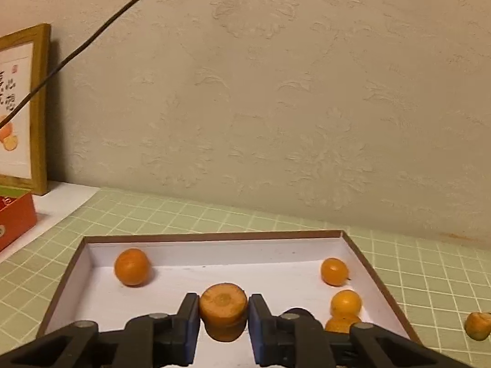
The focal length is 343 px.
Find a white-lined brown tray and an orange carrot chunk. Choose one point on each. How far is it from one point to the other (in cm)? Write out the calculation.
White-lined brown tray: pixel (371, 271), depth ≈ 35.6 cm
Orange carrot chunk: pixel (223, 316), depth ≈ 13.6 cm
Offset across the image ≈ 16.2 cm
Depth offset = 35.6 - 13.6 = 22.0 cm
Distance = sqrt(offset across the image^2 + depth offset^2) = sqrt(16.2^2 + 22.0^2) = 27.3 cm
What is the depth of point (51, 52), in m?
0.575
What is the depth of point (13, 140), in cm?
61.2
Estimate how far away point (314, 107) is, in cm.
49.2
